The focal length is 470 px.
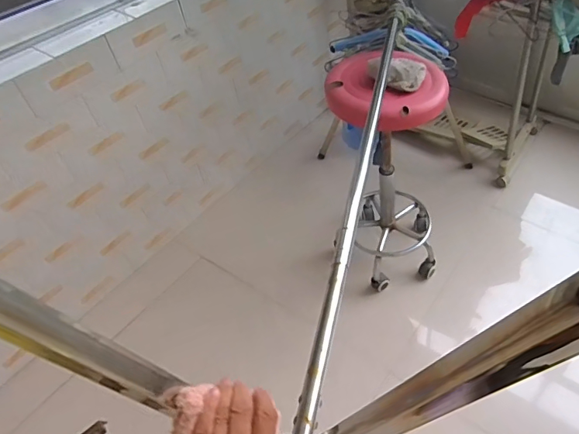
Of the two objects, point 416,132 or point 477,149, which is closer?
point 477,149

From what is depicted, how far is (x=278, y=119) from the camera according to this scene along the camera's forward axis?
214.0 cm

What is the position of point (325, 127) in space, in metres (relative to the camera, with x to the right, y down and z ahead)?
(0.183, -0.439, 2.279)

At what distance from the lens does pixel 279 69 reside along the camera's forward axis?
2023mm

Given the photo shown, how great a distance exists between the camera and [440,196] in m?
2.324

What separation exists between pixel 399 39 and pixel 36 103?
100.8 centimetres

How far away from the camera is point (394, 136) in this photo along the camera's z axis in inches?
87.93

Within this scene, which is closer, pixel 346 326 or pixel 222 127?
pixel 346 326

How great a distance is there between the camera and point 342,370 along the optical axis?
1611mm

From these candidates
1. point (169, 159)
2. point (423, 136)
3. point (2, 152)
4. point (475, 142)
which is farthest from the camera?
point (423, 136)

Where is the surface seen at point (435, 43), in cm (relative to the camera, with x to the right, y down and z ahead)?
(46.0, -54.6, 139.1)

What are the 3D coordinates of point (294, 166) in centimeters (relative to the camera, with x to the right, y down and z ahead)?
(3.3, -23.8, 220.4)

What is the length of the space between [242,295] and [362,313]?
605 mm

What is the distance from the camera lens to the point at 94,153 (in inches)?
61.07

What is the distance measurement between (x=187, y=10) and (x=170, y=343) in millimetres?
1200

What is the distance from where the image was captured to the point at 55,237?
1.560 m

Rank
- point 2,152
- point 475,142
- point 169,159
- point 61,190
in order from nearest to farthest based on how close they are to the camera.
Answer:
point 2,152
point 61,190
point 169,159
point 475,142

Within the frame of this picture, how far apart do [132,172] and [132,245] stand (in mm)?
269

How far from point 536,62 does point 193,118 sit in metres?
1.467

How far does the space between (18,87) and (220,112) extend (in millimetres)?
711

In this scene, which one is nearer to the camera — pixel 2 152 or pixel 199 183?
pixel 2 152

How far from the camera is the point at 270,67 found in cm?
198.1

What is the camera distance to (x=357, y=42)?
4.757 feet
